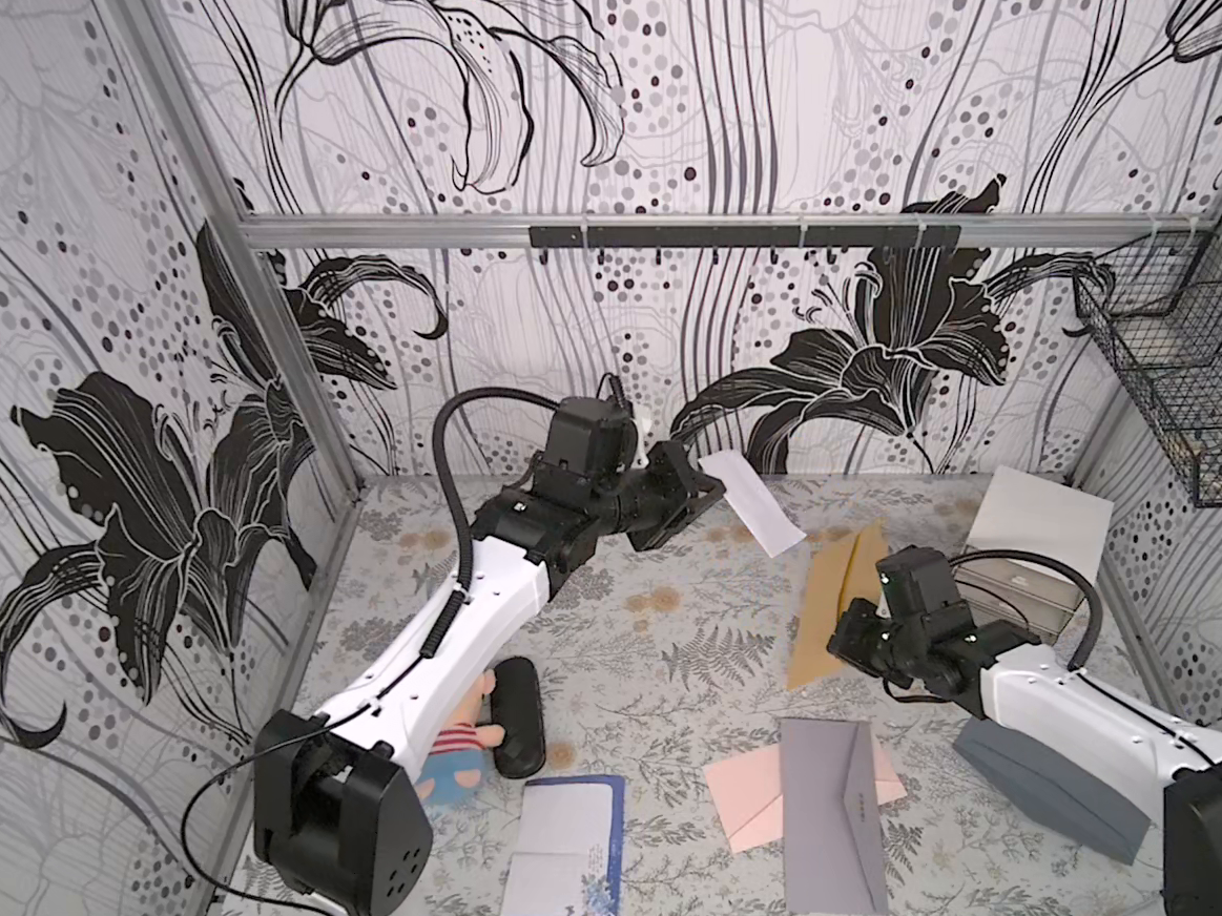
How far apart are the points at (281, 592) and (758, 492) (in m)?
0.704
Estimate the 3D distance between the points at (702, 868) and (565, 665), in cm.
31.5
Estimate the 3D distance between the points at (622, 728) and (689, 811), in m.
0.134
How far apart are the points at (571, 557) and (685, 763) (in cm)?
43.6
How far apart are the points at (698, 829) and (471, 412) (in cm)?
69.4
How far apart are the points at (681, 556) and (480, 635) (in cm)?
63.5
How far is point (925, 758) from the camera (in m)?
0.932
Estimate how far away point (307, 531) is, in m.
1.151
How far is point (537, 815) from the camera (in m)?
0.893
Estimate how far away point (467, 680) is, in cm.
52.1
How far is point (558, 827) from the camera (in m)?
0.886
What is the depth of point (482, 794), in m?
0.908
